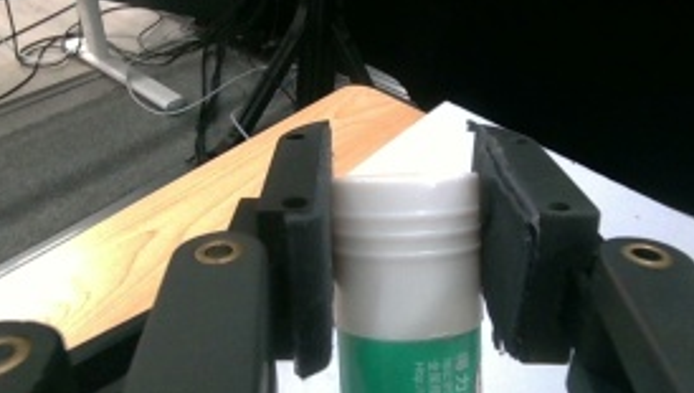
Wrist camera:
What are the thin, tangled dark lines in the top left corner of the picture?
Cables

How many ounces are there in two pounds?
32 ounces

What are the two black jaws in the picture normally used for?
Gripping and holding objects

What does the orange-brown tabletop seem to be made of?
It seems to be made of wood or a wood-look laminate.

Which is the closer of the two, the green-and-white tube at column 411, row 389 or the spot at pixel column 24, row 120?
The green-and-white tube at column 411, row 389 sits closer.

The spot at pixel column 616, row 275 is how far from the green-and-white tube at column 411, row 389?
It's about 4.3 cm.

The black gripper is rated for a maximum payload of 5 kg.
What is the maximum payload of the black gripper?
The gripper's maximum payload is 5 kg.

